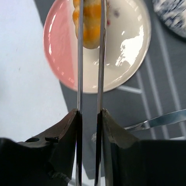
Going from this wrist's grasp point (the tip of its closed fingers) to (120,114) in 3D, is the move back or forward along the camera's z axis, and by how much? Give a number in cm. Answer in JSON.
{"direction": "forward", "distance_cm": 14.6}

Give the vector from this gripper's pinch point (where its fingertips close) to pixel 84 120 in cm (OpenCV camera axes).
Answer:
(-1.6, 4.0, 17.2)

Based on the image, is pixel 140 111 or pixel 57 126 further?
pixel 140 111

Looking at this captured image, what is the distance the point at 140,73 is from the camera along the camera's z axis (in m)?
0.277

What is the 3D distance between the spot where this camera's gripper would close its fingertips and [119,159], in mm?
101

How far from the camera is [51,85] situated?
0.339 m

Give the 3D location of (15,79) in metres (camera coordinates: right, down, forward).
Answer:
(-0.188, -0.033, 0.368)

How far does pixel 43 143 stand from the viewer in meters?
0.065

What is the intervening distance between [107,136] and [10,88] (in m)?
0.363

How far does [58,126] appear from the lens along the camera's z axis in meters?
0.098

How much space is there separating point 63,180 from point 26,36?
0.345 m

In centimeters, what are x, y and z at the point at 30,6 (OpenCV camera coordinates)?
(-13.7, -19.0, 33.6)

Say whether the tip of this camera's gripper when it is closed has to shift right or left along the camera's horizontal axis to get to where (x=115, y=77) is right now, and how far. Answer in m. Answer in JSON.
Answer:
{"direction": "right", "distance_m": 0.046}

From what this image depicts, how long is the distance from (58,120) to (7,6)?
29.0cm

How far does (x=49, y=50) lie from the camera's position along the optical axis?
0.322 meters

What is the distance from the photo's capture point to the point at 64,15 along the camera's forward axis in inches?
12.04

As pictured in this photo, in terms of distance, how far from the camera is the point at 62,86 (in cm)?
32.9

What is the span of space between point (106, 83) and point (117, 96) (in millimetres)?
34

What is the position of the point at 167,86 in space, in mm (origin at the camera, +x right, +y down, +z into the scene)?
(132, -11, 264)

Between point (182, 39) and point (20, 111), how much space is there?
37.4 centimetres

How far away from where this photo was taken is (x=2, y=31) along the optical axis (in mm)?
366

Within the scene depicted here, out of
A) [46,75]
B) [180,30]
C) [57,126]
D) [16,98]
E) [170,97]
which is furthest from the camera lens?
[16,98]

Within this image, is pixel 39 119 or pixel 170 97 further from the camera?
pixel 39 119

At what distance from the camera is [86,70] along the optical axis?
11.96 inches

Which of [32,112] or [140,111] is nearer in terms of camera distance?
[140,111]

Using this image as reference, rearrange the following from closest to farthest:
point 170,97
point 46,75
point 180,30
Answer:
point 180,30
point 170,97
point 46,75

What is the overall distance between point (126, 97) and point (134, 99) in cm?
1.5
